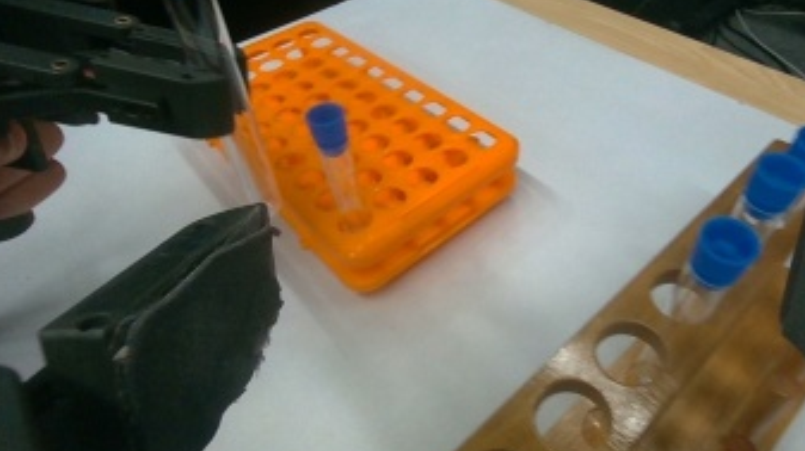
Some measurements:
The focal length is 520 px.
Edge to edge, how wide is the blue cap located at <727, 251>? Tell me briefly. The blue cap located at <727, 251>: about 2.0 centimetres.
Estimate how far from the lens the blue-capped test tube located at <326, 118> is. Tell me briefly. 21.6 centimetres, roughly.
